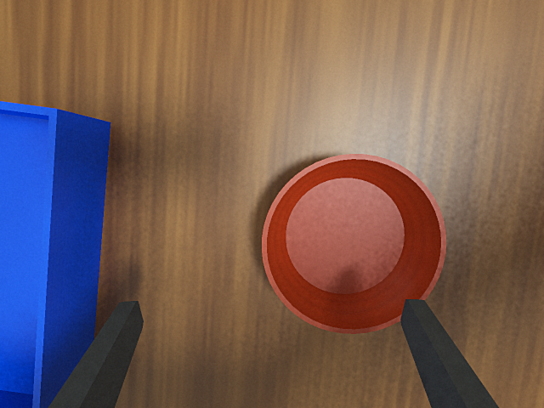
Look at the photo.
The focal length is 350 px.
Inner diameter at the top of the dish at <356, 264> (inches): 2.8 inches
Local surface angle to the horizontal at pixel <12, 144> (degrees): 0°
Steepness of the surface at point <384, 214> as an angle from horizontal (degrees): 0°
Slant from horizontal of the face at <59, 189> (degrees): 90°
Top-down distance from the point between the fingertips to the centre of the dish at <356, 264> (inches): 1.5 inches
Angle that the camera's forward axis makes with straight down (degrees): 7°
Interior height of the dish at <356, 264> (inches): 0.7 inches
